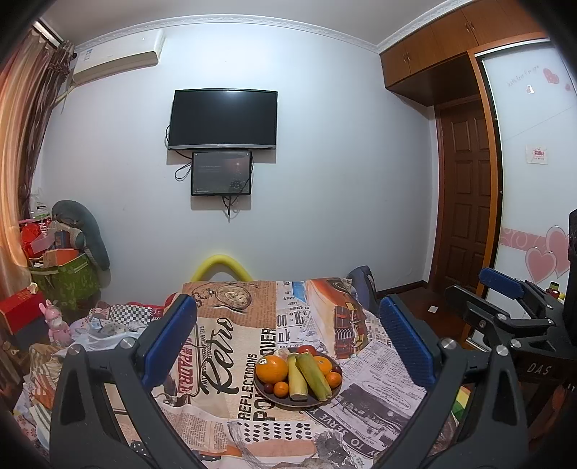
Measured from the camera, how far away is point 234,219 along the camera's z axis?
148.7cm

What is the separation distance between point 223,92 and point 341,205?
1.223 m

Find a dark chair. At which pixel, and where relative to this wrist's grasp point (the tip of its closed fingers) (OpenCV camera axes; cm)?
(362, 285), offset (56.6, 36.8, 147.2)

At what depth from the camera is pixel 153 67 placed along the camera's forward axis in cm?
109.2

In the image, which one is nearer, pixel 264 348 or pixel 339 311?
pixel 264 348

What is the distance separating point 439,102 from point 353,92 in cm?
106.2

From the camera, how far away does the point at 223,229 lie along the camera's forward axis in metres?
1.474

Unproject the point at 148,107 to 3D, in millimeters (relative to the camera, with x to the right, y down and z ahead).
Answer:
(-1003, -892, 1164)

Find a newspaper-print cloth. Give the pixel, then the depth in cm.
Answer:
(223, 342), 51.4 cm

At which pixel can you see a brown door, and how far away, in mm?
(465, 202), 1610 mm

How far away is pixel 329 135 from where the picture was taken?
158.3 cm

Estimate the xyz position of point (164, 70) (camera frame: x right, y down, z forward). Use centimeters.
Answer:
(-93.1, -121.7, 113.1)

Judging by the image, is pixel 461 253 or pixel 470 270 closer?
pixel 470 270

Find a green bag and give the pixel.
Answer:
(64, 278)

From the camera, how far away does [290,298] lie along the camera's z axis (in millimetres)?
777

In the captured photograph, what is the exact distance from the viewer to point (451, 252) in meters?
1.809

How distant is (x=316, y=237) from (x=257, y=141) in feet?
2.689

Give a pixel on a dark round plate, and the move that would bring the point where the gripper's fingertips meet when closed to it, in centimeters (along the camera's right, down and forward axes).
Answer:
(277, 402), offset (-2.1, 28.8, 20.1)

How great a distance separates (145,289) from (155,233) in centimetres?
43.9

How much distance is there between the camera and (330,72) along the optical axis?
149.0cm

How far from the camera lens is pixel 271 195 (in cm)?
153.3

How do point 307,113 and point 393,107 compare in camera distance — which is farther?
point 393,107
